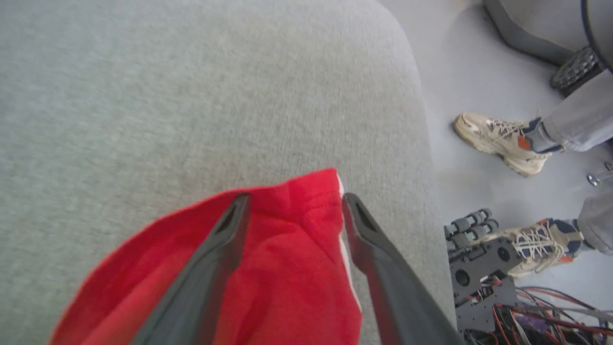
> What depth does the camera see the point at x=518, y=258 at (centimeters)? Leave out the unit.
38.4
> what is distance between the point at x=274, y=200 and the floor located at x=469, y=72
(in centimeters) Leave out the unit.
115.6
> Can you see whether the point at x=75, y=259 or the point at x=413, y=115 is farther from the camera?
point at x=413, y=115
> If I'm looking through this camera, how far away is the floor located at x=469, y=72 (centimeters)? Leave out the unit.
95.4
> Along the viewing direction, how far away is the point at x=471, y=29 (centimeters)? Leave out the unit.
114.3
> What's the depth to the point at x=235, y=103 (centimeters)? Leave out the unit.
17.0
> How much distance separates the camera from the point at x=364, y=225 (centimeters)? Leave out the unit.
8.7
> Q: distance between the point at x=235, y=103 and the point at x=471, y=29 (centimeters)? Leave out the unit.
146.0
